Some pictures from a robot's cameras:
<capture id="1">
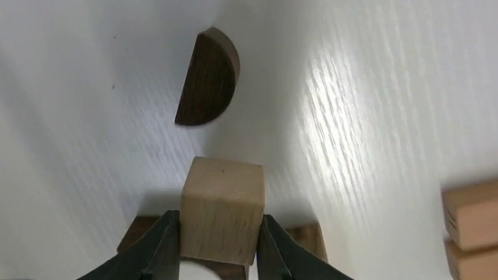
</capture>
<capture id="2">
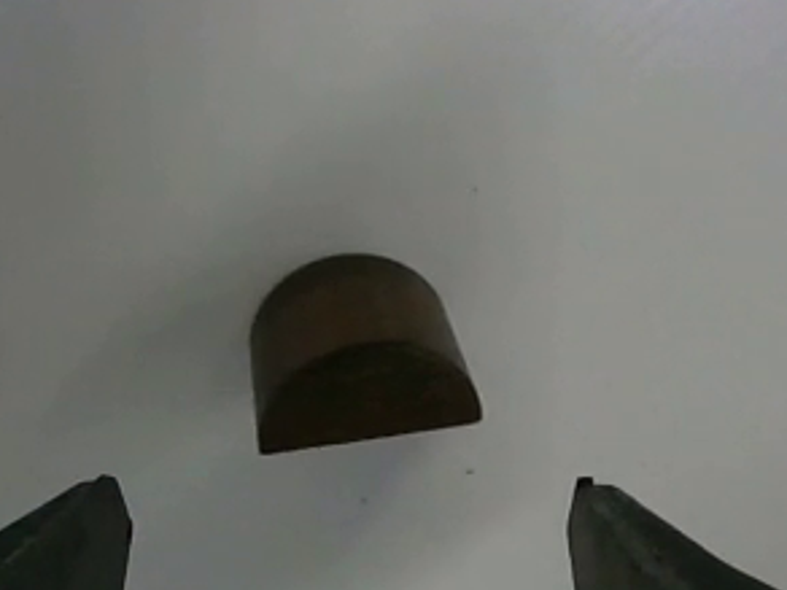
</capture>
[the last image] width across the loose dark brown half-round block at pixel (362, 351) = 3.3 centimetres
